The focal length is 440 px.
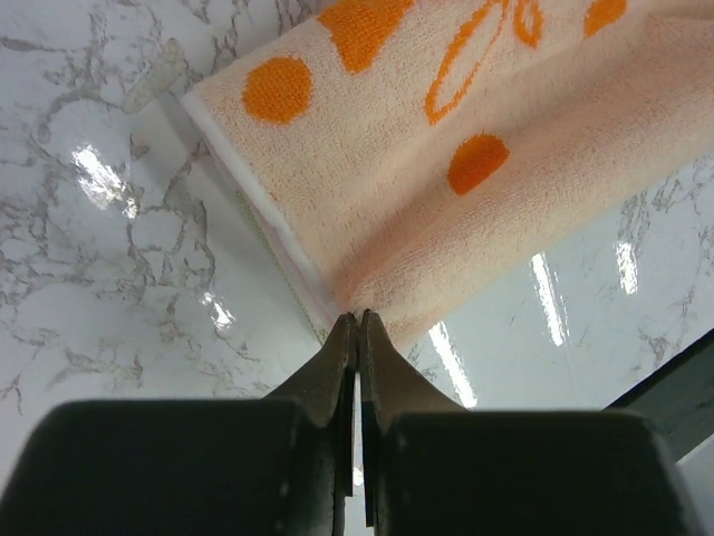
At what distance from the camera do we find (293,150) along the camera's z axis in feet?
0.412

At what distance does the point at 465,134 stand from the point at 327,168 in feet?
0.189

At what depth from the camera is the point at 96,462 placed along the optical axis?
0.032 metres

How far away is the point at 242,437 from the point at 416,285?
4.64 inches

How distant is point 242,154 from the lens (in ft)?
0.396

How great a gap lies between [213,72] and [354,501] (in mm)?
128

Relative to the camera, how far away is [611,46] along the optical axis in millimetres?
164

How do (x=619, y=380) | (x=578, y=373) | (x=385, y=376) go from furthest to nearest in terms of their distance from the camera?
(x=619, y=380) > (x=578, y=373) > (x=385, y=376)

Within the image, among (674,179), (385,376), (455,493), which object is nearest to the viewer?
(455,493)

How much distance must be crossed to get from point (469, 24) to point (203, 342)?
0.478 feet

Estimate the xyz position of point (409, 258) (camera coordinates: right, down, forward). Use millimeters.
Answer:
(16, -4, 148)

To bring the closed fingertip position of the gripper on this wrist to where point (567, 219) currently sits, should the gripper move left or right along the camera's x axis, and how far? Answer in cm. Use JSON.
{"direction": "right", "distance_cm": 7.4}

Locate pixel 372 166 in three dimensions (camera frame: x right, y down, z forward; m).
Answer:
(0.003, -0.032, 0.138)

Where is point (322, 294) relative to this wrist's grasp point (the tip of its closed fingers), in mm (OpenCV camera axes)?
(-12, -10, 4)

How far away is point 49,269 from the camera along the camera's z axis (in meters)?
0.141

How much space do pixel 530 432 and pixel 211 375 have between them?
6.55 inches

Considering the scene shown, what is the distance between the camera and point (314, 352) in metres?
0.192

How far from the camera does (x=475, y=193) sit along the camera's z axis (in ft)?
0.508

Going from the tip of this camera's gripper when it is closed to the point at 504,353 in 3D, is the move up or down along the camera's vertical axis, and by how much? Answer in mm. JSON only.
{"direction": "down", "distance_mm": 27}

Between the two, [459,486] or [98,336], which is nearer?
[459,486]

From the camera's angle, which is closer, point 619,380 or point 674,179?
point 674,179

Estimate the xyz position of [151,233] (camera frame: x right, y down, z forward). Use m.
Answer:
(-0.072, -0.012, 0.149)

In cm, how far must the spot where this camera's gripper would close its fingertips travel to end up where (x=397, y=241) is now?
3.2

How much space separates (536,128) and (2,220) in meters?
0.181

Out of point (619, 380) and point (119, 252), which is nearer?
point (119, 252)

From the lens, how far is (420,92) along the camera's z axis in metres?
0.134

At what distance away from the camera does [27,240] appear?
0.445 ft
